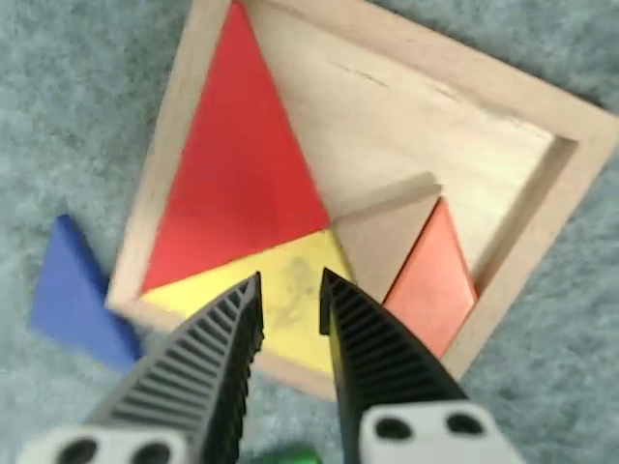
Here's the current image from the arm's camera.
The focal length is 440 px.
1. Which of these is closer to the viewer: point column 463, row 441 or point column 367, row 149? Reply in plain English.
Point column 463, row 441 is nearer.
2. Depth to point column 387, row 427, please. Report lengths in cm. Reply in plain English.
The depth is 7.3 cm.
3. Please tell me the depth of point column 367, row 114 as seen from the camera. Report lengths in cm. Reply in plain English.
I'd say 12.4 cm.
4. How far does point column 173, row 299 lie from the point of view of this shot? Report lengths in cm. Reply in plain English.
Roughly 14.4 cm.
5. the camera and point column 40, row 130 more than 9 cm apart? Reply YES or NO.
YES
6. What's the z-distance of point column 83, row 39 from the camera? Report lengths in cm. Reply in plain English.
Estimated at 12.5 cm.
